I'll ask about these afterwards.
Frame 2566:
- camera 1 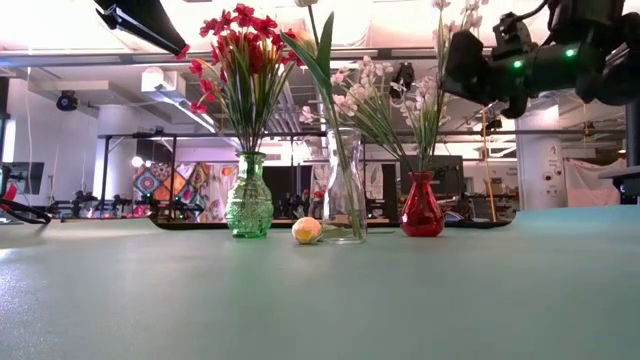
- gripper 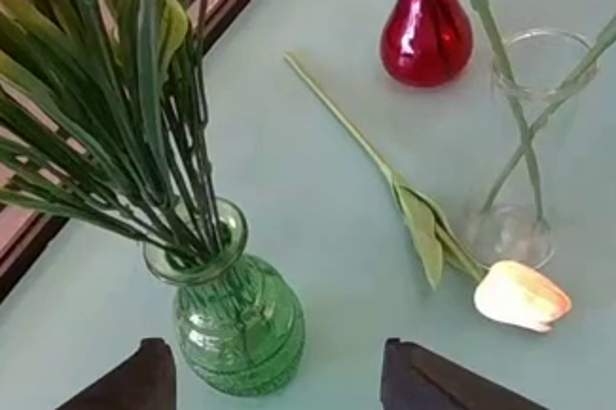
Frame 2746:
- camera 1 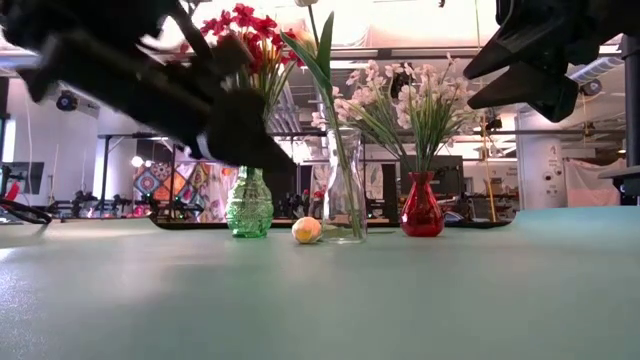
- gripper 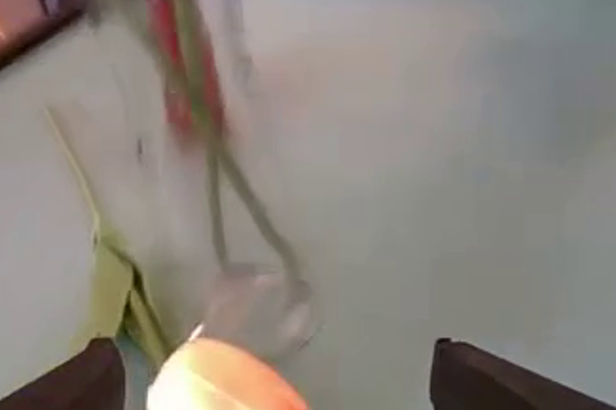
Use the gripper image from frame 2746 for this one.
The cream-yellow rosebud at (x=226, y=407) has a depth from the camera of 17.8cm.
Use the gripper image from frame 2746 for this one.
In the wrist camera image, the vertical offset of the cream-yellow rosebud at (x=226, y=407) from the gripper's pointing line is 4.6cm down.
